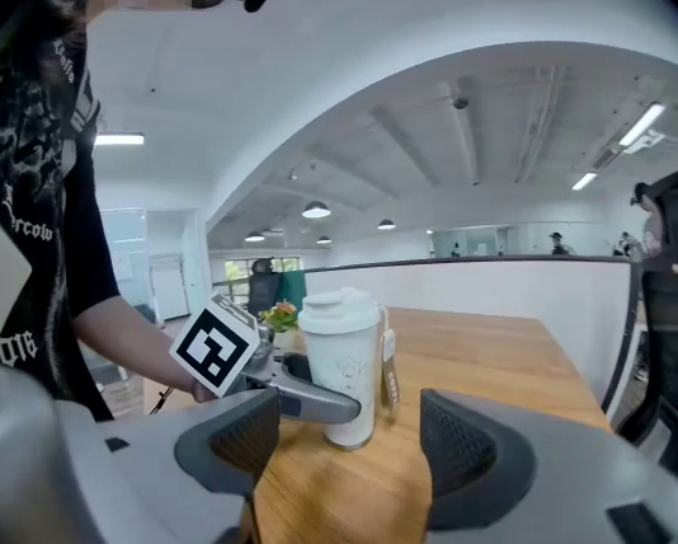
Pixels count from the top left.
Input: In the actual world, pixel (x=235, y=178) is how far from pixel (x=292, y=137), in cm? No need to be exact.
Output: 125 centimeters
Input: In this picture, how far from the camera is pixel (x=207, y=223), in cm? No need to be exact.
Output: 332 centimeters
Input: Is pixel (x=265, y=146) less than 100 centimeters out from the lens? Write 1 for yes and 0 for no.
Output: 0
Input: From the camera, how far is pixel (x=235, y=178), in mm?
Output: 2321 millimeters
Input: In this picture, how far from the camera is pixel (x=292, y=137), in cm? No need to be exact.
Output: 154 centimeters
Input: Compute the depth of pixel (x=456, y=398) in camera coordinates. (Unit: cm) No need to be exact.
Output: 6 centimeters
